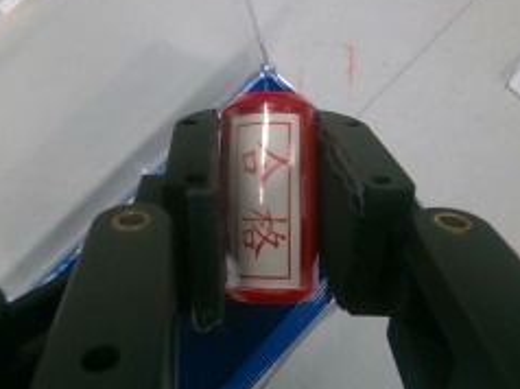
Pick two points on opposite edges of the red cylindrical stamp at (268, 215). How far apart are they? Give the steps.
Real size ≈ 4.4 cm
Endpoints: (268, 92), (268, 302)
Size in pixels = 302 − 92 = 210 px
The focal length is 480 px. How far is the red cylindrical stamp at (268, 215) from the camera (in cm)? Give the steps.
Depth = focal length × real size / size in pixels = 480 × 4.4 / 210 = 10.1 cm
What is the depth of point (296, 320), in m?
0.175
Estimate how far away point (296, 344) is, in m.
0.188
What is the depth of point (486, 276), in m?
0.068
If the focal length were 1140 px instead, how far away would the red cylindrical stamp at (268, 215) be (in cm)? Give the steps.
Depth = focal length × real size / size in pixels = 1140 × 4.4 / 210 = 23.9 cm
